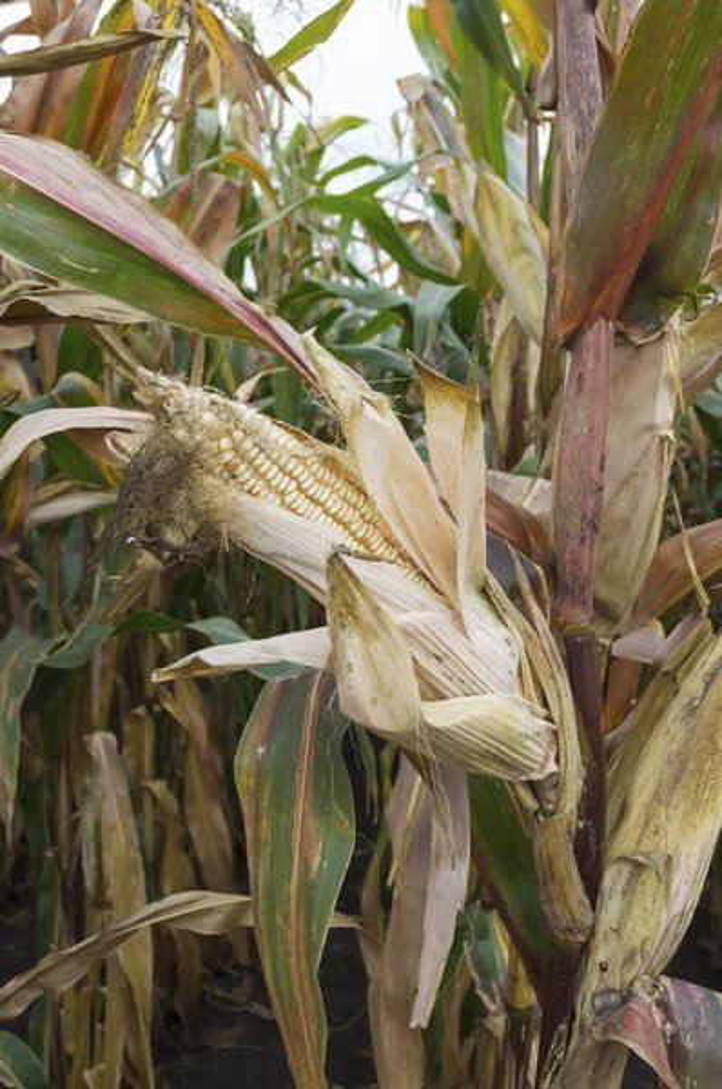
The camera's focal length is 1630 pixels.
* **the narrow pointed leaf at (443, 890) width across:** 0.016 meters
* **farther from camera (the green corn leaf at (508, 868) vs the corn cob at (274, 463)):** the green corn leaf
